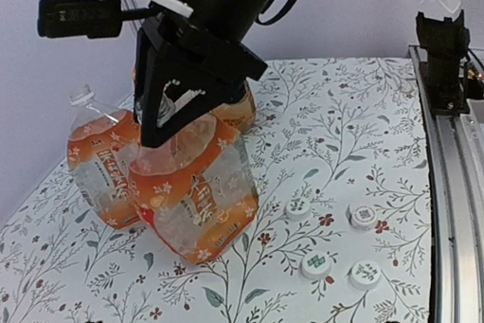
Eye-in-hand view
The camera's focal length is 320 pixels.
(1) Would the white cap at x=315, y=265 turn out too wide for fingers spreading to 5cm? Answer yes or no.
Solution: No.
(2) Given that the bottle at x=105, y=133 won't move, must the white cap at x=315, y=265 go left or right to reach it?
Solution: Left.
(3) Which is it in the photo: is the white cap at x=315, y=265 up or down from the bottle at x=105, y=133?
Solution: Down.
